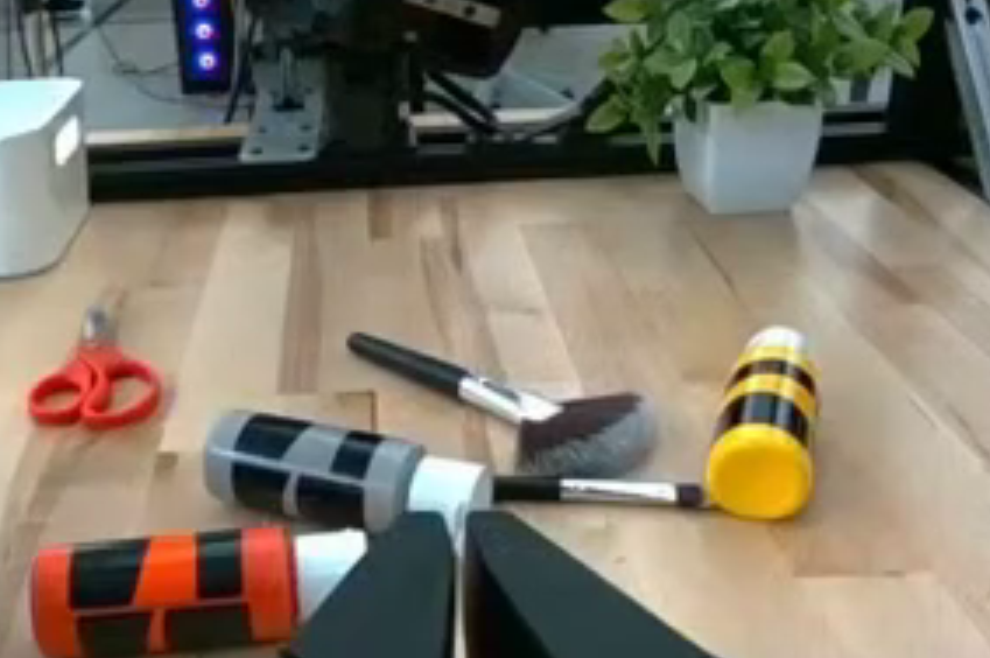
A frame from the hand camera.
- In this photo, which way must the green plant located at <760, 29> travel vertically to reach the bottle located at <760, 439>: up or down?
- Down.
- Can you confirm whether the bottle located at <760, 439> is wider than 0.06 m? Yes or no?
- No.
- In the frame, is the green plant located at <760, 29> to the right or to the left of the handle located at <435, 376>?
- Right.
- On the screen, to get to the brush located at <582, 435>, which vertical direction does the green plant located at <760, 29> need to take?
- Down.
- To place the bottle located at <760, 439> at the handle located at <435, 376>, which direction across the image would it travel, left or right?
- Left.
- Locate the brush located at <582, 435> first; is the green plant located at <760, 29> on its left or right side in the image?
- Right.
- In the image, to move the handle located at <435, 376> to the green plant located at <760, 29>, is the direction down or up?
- Up.
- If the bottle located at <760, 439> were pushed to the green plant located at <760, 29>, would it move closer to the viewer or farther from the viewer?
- Farther.
